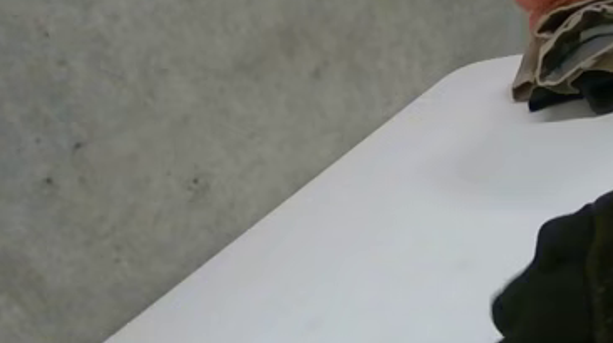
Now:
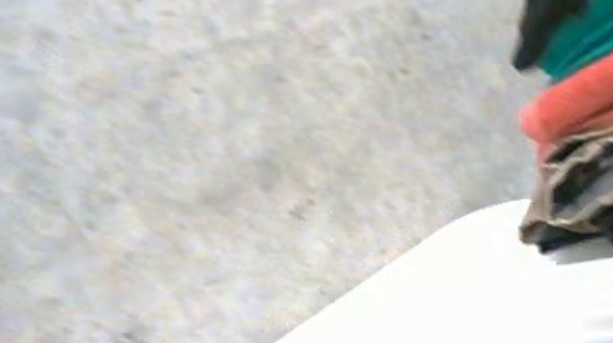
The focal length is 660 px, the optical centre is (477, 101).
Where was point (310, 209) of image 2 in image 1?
[326, 70]
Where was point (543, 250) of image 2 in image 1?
[532, 108]
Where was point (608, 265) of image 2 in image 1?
[584, 125]
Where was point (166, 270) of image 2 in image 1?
[216, 128]
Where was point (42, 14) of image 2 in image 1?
out of view
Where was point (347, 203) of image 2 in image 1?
[357, 63]
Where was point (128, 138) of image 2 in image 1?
[169, 17]
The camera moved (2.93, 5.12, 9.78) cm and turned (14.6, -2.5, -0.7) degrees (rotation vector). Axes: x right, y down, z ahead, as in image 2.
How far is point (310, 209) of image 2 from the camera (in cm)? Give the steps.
Same point in image 1: (326, 70)
Lens distortion: small
With the camera's turn undone = (326, 70) rotated by (-14.6, 2.5, 0.7) degrees = (353, 238)
Disparity in x = 353 - 310 = 43 px
Pixels from centre = 353 - 477 = -124 px
Depth = (focal length * move right - pixels from centre * move ahead) / disparity = (660 * 2.93 - (-124) * 9.78) / 43 = (1933.8 - (-1212.72)) / 43 = 3146.52 / 43 = 73.2 cm
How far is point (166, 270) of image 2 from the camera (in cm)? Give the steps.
Same point in image 1: (216, 128)
Lens distortion: small
With the camera's turn undone = (216, 128) rotated by (-14.6, 2.5, 0.7) degrees = (237, 297)
Disparity in x = 237 - 166 = 71 px
Pixels from centre = 237 - 477 = -240 px
Depth = (focal length * move right - pixels from centre * move ahead) / disparity = (660 * 2.93 - (-240) * 9.78) / 71 = (1933.8 - (-2347.2)) / 71 = 4281 / 71 = 60.3 cm
